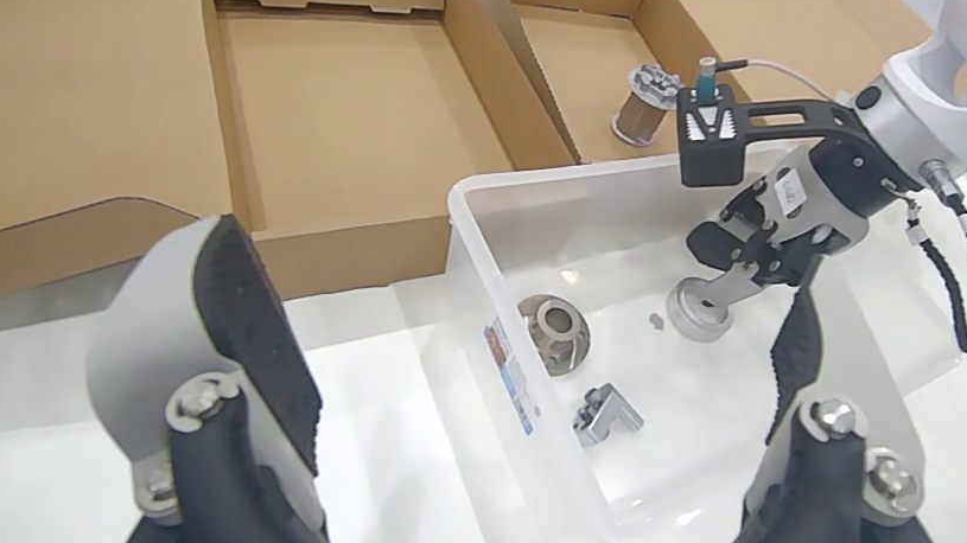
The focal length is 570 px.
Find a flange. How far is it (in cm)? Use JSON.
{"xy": [557, 327], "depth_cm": 38.2}
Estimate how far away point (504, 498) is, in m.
0.32
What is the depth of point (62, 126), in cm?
32.8
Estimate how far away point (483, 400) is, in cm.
34.8
